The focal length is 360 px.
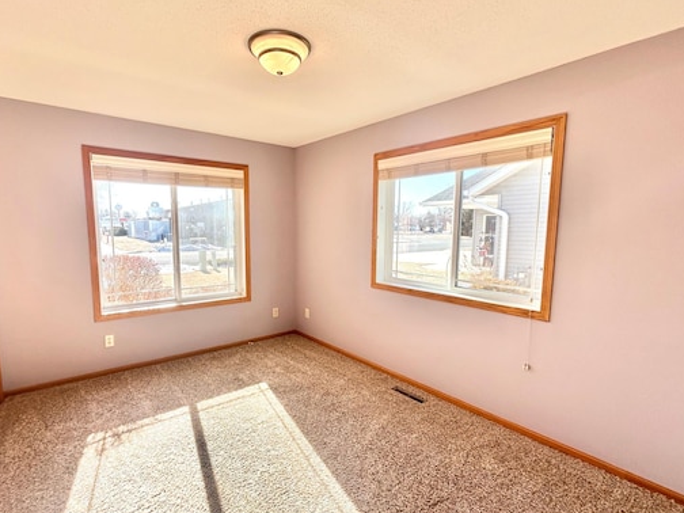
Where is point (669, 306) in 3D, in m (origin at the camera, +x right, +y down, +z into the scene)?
(1.64, 0.26, 1.89)

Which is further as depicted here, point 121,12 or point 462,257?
point 462,257

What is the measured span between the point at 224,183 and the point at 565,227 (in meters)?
3.07

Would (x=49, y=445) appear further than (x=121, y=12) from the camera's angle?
Yes

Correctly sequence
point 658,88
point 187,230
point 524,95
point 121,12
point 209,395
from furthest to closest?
point 187,230
point 209,395
point 524,95
point 658,88
point 121,12

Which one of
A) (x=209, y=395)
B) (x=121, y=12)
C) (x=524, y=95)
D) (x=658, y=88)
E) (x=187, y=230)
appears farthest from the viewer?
(x=187, y=230)

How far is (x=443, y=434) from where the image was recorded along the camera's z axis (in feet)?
7.87

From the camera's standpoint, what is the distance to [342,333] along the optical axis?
384cm

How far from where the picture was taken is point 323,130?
3612 millimetres

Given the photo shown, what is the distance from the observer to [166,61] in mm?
2068

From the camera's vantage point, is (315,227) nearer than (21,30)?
No

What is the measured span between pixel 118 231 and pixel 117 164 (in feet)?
1.94

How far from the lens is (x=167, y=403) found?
2663mm

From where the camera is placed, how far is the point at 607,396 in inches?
82.3

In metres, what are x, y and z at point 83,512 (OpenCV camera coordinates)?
(-1.25, 1.24, 1.62)

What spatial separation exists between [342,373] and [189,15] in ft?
9.39

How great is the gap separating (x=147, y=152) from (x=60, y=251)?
1127 mm

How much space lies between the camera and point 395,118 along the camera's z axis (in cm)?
318

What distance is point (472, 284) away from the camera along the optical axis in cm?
281

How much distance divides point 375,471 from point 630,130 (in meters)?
2.29

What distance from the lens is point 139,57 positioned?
2013 millimetres

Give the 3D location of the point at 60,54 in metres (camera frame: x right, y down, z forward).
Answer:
(-1.57, -1.12, 1.96)

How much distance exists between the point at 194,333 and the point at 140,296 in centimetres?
65
